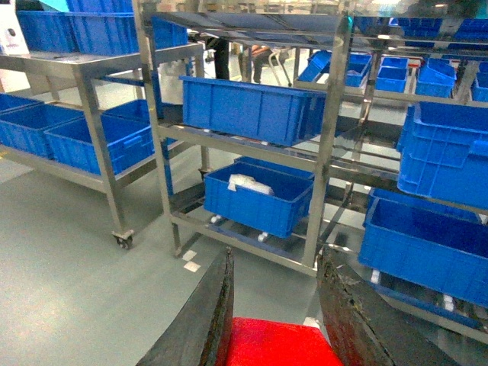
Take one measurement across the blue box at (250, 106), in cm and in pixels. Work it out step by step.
True size ≈ 16.9 cm
Opposite edges: (246, 136), (253, 85)
Size in pixels = √((253 − 246)² + (136 − 85)²) = 51 px
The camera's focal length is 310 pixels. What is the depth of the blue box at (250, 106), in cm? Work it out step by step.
Depth = focal length × true size ÷ size in pixels = 310 × 16.9 ÷ 51 = 102.7 cm
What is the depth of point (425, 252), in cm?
100.1
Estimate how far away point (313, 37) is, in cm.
110.8
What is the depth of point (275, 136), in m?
0.993
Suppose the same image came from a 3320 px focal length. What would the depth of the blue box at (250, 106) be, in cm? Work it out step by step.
Depth = focal length × true size ÷ size in pixels = 3320 × 16.9 ÷ 51 = 1100.2 cm
